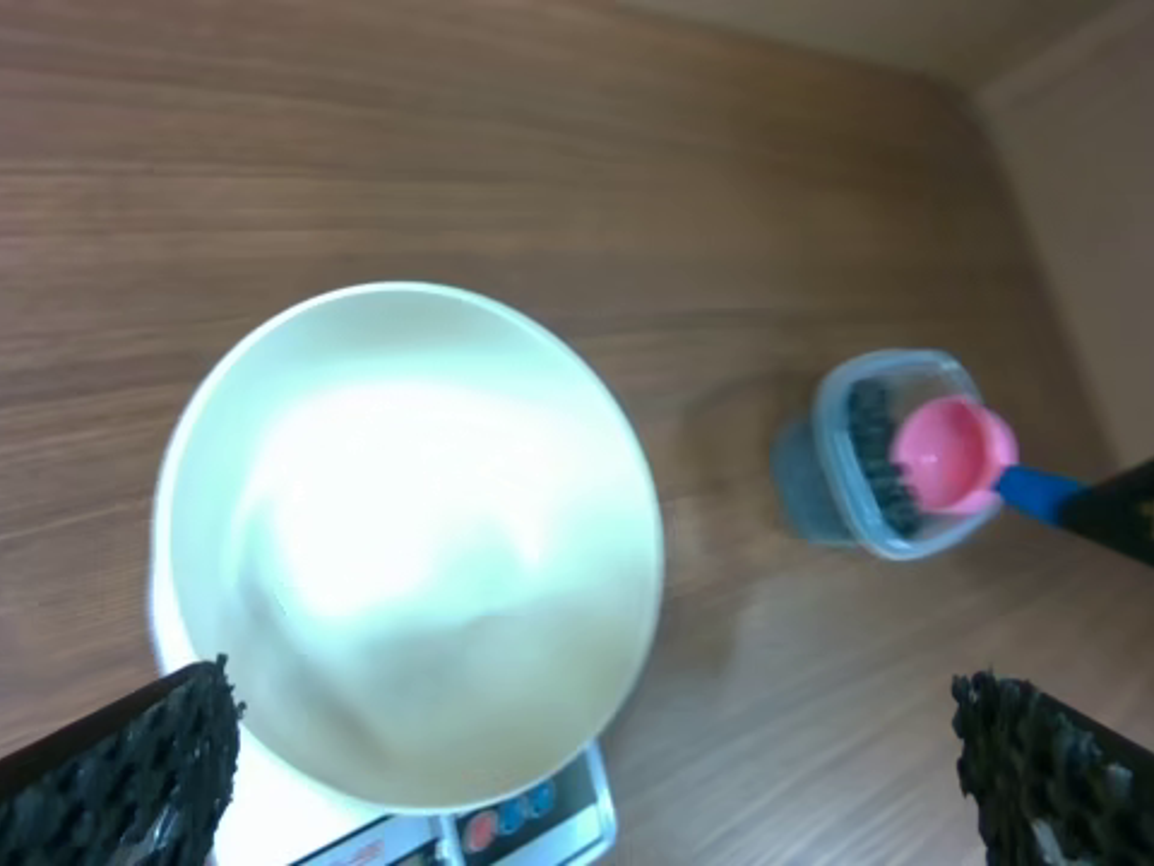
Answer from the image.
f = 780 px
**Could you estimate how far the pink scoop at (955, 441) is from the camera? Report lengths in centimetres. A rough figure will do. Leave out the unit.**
47

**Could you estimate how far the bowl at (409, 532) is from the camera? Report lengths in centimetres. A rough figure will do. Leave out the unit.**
32

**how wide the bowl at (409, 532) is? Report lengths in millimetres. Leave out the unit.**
170

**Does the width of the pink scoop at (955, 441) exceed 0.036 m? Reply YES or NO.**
YES

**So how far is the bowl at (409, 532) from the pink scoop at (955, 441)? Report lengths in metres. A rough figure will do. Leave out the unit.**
0.33

